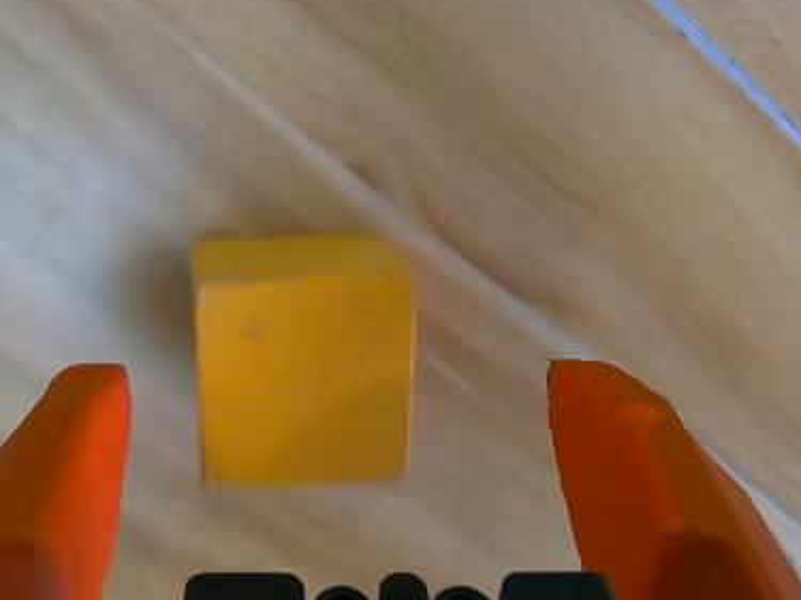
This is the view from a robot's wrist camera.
The yellow cube measures four centimetres across.
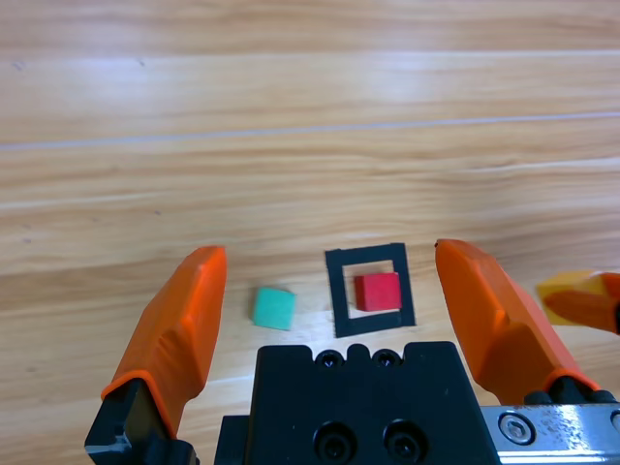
The teal-green cube @ (274, 305) measures four centimetres across.
